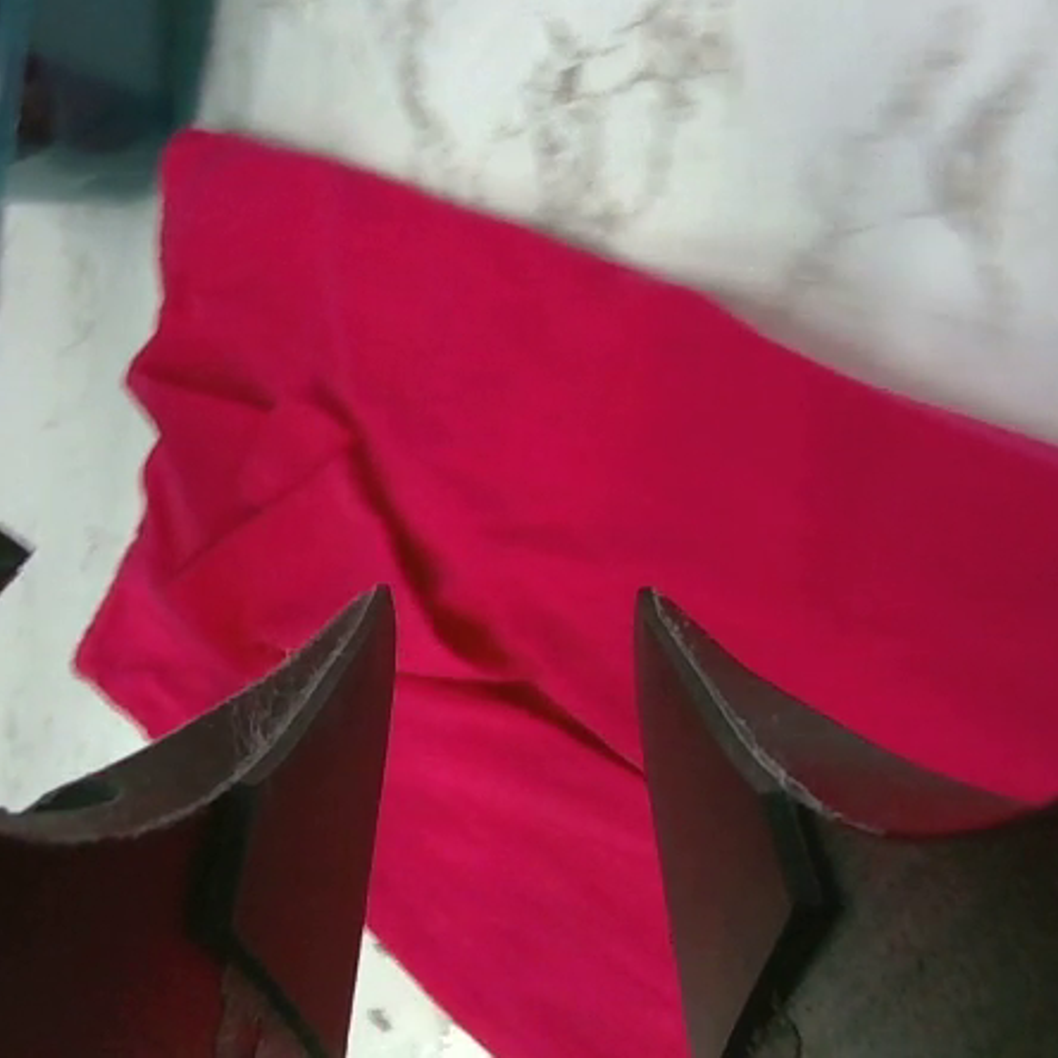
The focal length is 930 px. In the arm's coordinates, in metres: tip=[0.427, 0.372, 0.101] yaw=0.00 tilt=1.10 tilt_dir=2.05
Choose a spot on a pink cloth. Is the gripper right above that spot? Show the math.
Pink cloth: at (399, 389)
Spot straight below the gripper: (753, 593)
Offset right in the image ≈ -0.112 m
Offset up in the image ≈ 0.057 m
Image right, in the arm's axes = (cos(yaw), sin(yaw)) = (cos(0.00), sin(0.00)) = (1.000, 0.000)
Image up, in the arm's axes = (-sin(yaw), cos(yaw)) = (0.000, 1.000)
Move = offset right × image right + offset up × image up = -0.112 × (1.000, 0.000) + 0.057 × (0.000, 1.000) = (-0.112, 0.057) m
New position = tip + move = (0.427, 0.372) + (-0.112, 0.057) = (0.315, 0.429) m
Length of the move = √((-0.112)² + 0.057²) = 0.126 m
Lined up (within 0.02 m)? 0.126 ≥ 0.02, so no
